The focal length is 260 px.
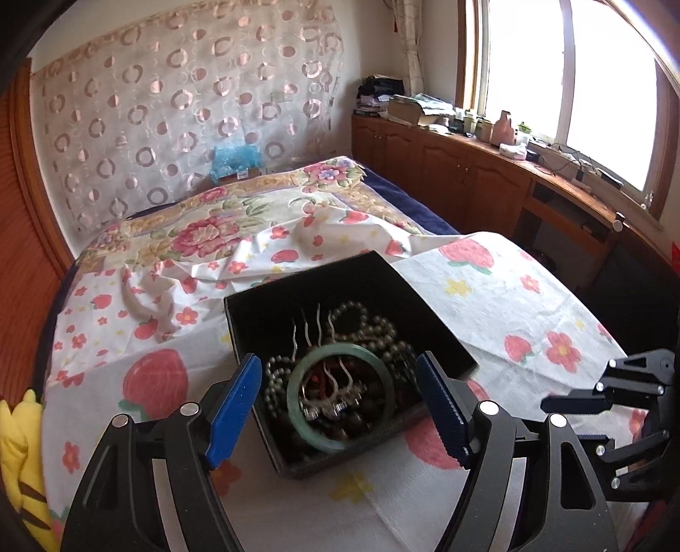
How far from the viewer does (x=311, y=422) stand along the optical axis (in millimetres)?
146

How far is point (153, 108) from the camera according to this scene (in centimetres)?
105.8

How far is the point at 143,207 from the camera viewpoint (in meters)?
1.44

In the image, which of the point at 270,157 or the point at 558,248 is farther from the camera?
the point at 270,157

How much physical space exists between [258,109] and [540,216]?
6.111ft

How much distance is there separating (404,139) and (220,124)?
1270 mm

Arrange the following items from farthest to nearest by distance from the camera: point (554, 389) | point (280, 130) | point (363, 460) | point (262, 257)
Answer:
point (280, 130), point (262, 257), point (554, 389), point (363, 460)

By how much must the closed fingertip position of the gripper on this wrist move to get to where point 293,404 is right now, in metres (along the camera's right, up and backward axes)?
(-0.028, -0.037, -0.018)

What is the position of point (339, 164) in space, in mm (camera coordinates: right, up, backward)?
(-2, 628, -1220)

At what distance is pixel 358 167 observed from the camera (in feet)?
3.94

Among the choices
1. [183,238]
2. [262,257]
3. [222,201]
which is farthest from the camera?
[222,201]

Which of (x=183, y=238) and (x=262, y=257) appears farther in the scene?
(x=183, y=238)

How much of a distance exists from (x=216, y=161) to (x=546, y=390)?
2.03 metres

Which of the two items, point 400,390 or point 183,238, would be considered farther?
point 183,238

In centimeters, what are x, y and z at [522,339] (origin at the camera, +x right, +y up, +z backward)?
(18.5, -5.2, -21.3)

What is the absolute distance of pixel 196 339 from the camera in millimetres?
215

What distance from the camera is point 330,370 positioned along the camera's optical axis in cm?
17.7

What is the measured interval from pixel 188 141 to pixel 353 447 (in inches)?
77.15

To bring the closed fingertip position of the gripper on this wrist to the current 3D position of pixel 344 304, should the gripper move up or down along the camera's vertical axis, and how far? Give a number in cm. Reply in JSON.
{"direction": "up", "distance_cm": 2.1}

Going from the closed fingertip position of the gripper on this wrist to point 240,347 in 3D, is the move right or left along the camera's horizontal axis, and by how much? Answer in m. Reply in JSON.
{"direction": "left", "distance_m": 0.065}

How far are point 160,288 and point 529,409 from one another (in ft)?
2.63

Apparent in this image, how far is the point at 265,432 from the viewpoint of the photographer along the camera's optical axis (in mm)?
114

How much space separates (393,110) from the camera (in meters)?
1.45

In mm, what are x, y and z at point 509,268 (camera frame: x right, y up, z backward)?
(224, 27, -291)

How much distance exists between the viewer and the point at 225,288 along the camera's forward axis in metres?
0.64

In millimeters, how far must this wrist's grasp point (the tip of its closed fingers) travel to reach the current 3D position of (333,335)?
80

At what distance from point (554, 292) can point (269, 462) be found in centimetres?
36.9
